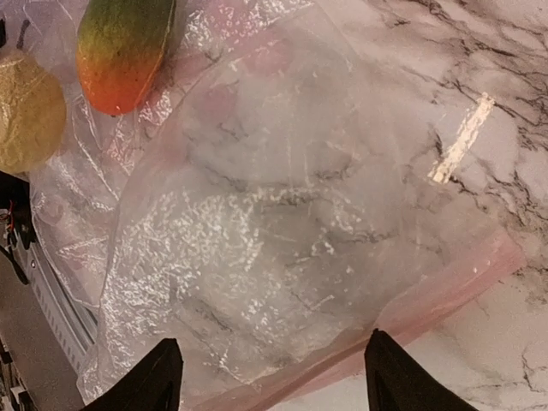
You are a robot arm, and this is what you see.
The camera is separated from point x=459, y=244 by eleven centimetres.
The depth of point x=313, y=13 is thirteen centimetres.
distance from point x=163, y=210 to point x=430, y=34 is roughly eighteen centimetres
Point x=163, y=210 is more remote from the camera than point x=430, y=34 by seven centimetres.
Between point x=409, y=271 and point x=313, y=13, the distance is fourteen centimetres.
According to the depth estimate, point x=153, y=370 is seven centimetres from the camera.
